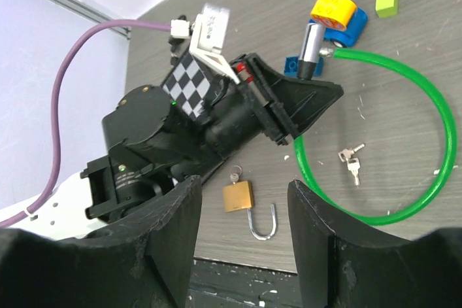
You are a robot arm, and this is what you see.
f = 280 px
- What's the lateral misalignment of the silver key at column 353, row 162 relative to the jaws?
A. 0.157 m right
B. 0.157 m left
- A
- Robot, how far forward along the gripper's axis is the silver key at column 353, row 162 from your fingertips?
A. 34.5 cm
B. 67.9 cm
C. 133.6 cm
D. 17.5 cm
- D
